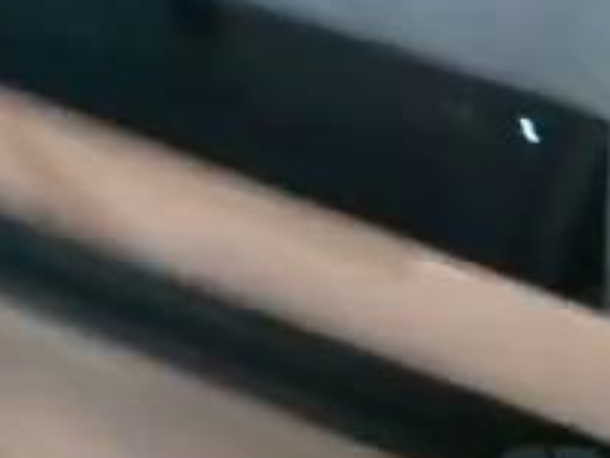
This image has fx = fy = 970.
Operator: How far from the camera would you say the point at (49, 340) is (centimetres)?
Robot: Seen from the camera, the point at (49, 340) lies at a depth of 23.6 centimetres.
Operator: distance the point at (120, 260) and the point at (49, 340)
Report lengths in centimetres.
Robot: The actual distance between the point at (120, 260) and the point at (49, 340) is close to 2.9 centimetres.
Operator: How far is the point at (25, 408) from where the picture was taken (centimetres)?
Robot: Measured from the camera, the point at (25, 408) is 23.4 centimetres away.
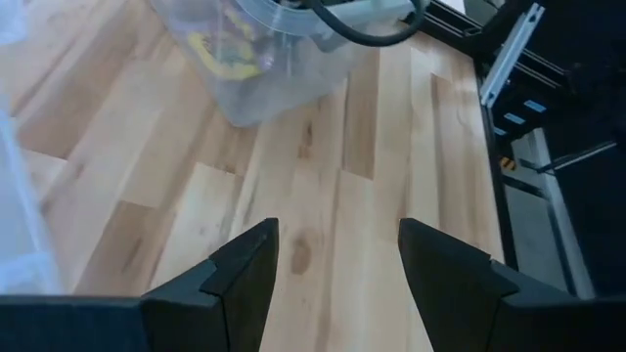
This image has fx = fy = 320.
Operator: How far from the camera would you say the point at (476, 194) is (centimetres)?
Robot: Seen from the camera, the point at (476, 194) lies at a depth of 40.2 centimetres.
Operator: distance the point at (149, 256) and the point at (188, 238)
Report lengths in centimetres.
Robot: The actual distance between the point at (149, 256) and the point at (188, 238) is close to 3.0 centimetres.
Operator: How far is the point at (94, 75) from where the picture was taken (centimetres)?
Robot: Measured from the camera, the point at (94, 75) is 27.2 centimetres away.
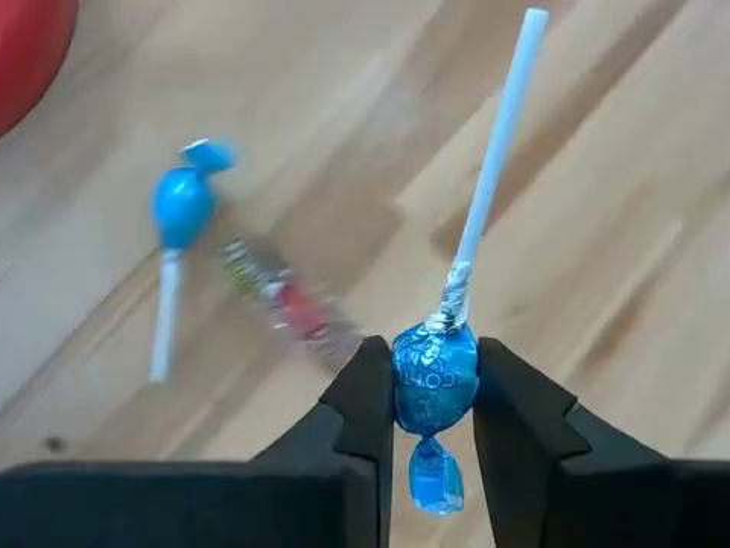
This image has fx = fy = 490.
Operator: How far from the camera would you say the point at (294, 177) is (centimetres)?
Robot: Seen from the camera, the point at (294, 177) lies at a depth of 19.9 centimetres.
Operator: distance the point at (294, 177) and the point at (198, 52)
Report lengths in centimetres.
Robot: The actual distance between the point at (294, 177) and the point at (198, 52) is close to 5.6 centimetres.
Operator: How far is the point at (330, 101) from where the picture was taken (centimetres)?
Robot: Measured from the camera, the point at (330, 101) is 20.0 centimetres away.
